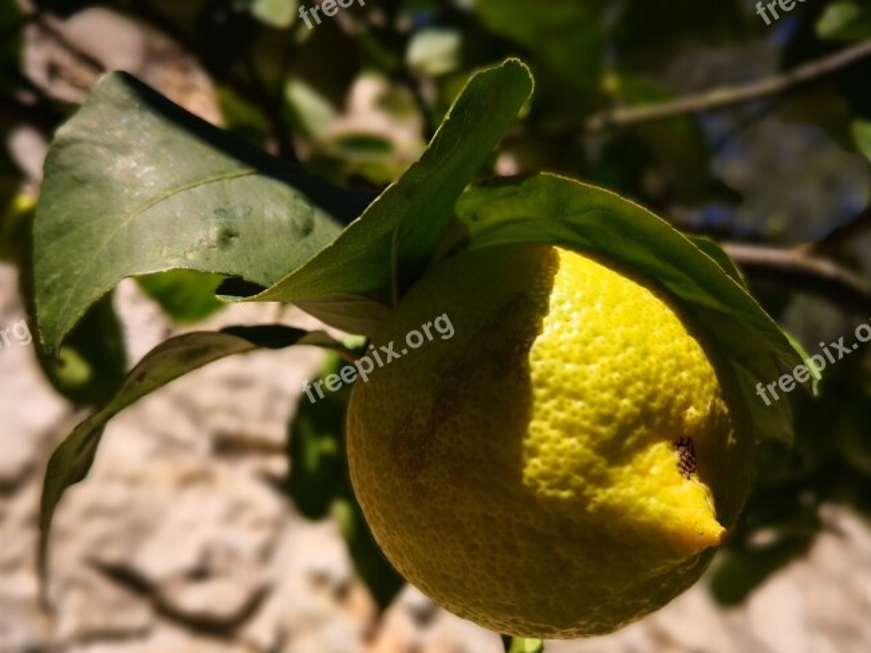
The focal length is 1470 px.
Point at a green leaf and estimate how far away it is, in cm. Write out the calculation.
Location: (647, 258)
Edge pixels: (495, 183), (792, 365)
Apparent size = √((792 - 495)² + (365 - 183)²) = 348 px
Actual size ≈ 6.6 cm
Distance = focal length × actual size / apparent size = 1470 × 6.6 / 348 = 27.9 cm
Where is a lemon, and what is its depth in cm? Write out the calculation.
Location: (548, 445)
Edge pixels: (387, 325), (709, 558)
Apparent size = √((709 - 387)² + (558 - 325)²) = 397 px
Actual size ≈ 7.2 cm
Distance = focal length × actual size / apparent size = 1470 × 7.2 / 397 = 26.7 cm
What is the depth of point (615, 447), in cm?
26.4
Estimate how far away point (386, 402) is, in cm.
27.4
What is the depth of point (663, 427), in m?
0.27
